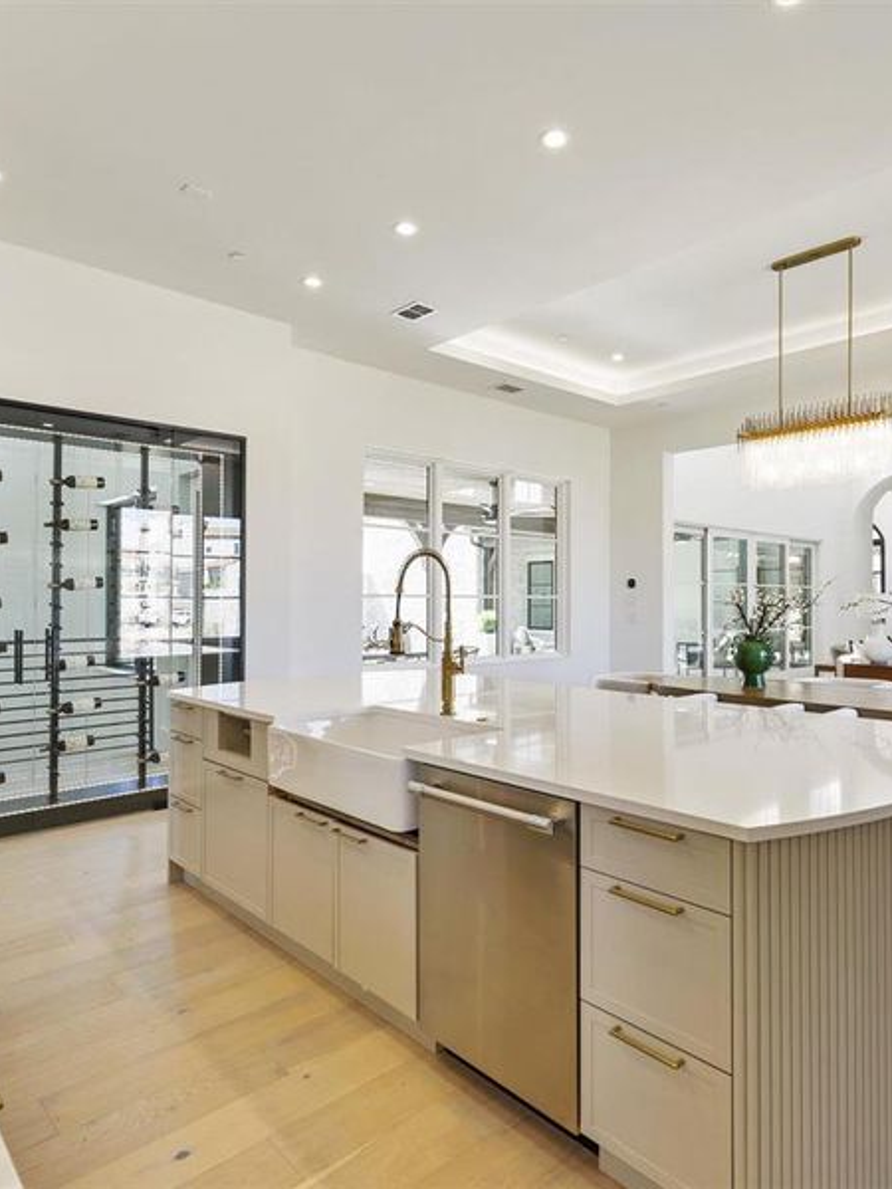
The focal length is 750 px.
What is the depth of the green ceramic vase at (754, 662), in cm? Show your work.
Opposite edges: (754, 636), (754, 690)
True span ≈ 33.9 cm
Span in the image = 690 - 636 = 54 px
Depth = focal length · true span / span in the image = 750 · 33.9 / 54 = 470.8 cm
